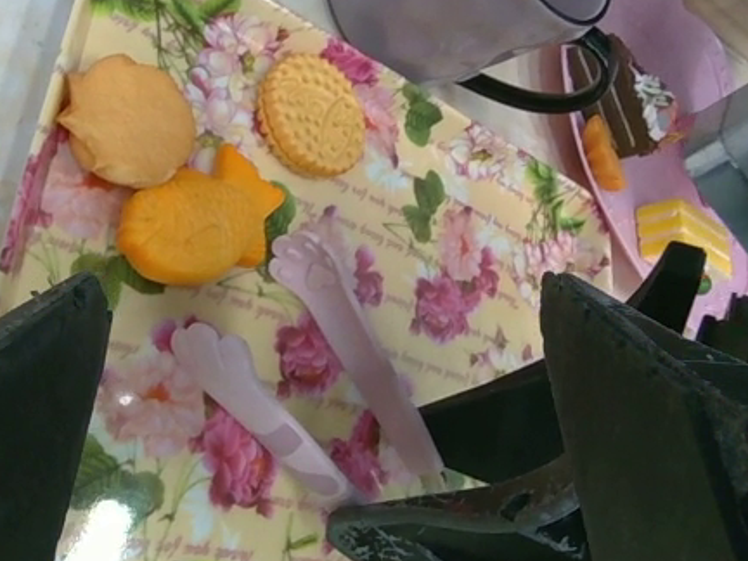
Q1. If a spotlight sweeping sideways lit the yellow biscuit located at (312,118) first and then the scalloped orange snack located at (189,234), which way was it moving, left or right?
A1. left

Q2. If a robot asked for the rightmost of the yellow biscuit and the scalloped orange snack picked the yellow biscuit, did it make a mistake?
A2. no

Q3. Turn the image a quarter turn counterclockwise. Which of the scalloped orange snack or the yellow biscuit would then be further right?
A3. the scalloped orange snack

